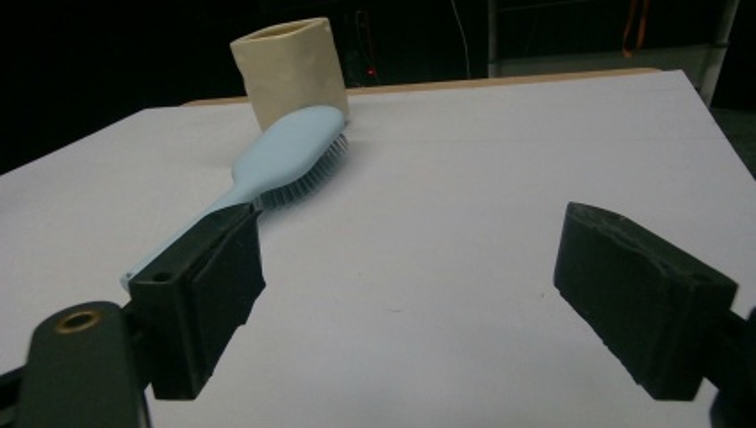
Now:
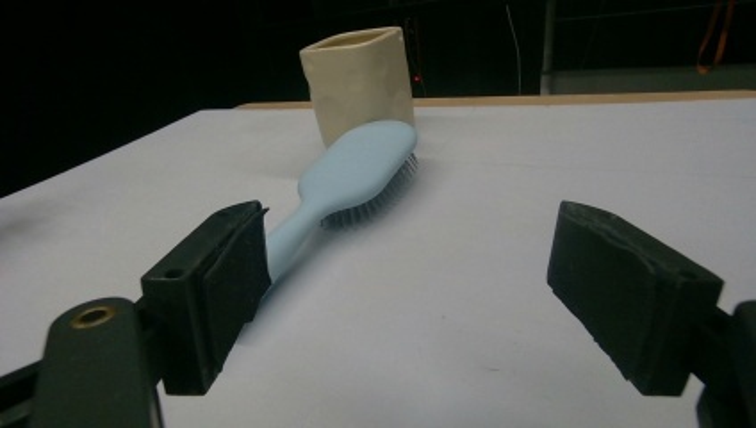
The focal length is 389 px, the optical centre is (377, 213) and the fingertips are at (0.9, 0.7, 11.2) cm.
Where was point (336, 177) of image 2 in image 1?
[265, 159]
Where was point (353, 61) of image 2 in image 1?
[281, 51]
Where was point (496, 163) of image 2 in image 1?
[422, 140]
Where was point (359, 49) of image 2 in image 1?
[285, 39]
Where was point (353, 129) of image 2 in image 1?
[286, 115]
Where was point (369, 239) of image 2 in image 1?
[301, 216]
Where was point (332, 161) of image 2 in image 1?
[264, 145]
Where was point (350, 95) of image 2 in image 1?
[281, 84]
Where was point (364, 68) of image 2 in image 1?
[292, 57]
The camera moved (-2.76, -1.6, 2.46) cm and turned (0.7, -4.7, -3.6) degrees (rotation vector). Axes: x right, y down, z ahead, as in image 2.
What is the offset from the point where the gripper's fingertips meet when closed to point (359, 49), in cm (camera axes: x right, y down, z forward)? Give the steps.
Same point in image 1: (285, 39)
Lens distortion: small
With the camera's turn undone = (285, 39) rotated by (-0.7, 4.7, 3.6) degrees = (329, 43)
Shift in x = 329 - 359 = -30 px
Pixels from centre = 329 - 377 = -48 px
Depth = (focal length * move right - pixels from centre * move ahead) / shift = (389 * (-2.76) - (-48) * 2.46) / (-30) = (-1073.64 - (-118.08)) / (-30) = -955.56 / (-30) = 31.9 cm
Right of the camera = (x - centre x) * depth / focal length = (359 - 377) * 31.9 / 389 = -1.5 cm
Down from the camera = (y - centre y) * depth / focal length = (49 - 213) * 31.9 / 389 = -13.4 cm
Offset = (right, down, depth) - fingertips = (-1.5, -13.4, 31.9) - (0.9, 0.7, 11.2) = (-2.4, -14.1, 20.7) cm
If I closed now, would that point be between the fingertips? no
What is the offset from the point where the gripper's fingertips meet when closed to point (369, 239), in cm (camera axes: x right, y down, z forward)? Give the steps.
Same point in image 1: (301, 216)
Lens distortion: small
With the camera's turn undone = (301, 216) rotated by (-0.7, 4.7, 3.6) degrees = (333, 217)
Shift in x = 333 - 369 = -36 px
Pixels from centre = 333 - 377 = -44 px
Depth = (focal length * move right - pixels from centre * move ahead) / shift = (389 * (-2.76) - (-44) * 2.46) / (-36) = (-1073.64 - (-108.24)) / (-36) = -965.4 / (-36) = 26.8 cm
Right of the camera = (x - centre x) * depth / focal length = (369 - 377) * 26.8 / 389 = -0.6 cm
Down from the camera = (y - centre y) * depth / focal length = (239 - 213) * 26.8 / 389 = 1.8 cm
Offset = (right, down, depth) - fingertips = (-0.6, 1.8, 26.8) - (0.9, 0.7, 11.2) = (-1.5, 1.1, 15.6) cm
If I closed now, would that point be between the fingertips? no
